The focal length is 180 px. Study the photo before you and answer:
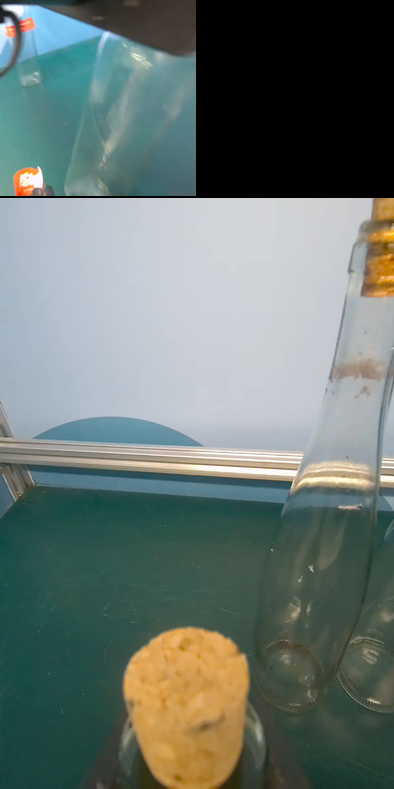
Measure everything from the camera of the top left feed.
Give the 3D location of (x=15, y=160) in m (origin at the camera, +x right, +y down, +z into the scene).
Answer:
(-0.134, 0.097, 0.265)

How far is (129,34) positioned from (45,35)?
21.14 inches

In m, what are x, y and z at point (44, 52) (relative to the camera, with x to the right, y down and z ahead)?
(-0.176, -0.145, 0.567)

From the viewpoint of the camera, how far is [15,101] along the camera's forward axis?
375 millimetres

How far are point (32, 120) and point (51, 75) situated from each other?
0.161 m

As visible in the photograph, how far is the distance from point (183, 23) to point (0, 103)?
393mm

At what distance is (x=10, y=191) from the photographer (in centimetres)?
22.7

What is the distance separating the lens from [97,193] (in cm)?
24.6

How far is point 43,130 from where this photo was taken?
12.48 inches

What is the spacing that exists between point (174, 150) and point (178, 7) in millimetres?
285

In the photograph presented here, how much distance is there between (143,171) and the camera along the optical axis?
0.278 m

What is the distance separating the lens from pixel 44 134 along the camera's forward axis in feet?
1.014

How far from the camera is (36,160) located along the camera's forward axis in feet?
0.882

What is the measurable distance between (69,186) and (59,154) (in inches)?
2.08

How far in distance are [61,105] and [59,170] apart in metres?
0.143

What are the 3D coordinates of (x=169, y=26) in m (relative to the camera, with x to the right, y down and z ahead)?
(0.018, -0.018, 0.058)

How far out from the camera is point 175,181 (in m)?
0.273

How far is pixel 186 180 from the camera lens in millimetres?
276
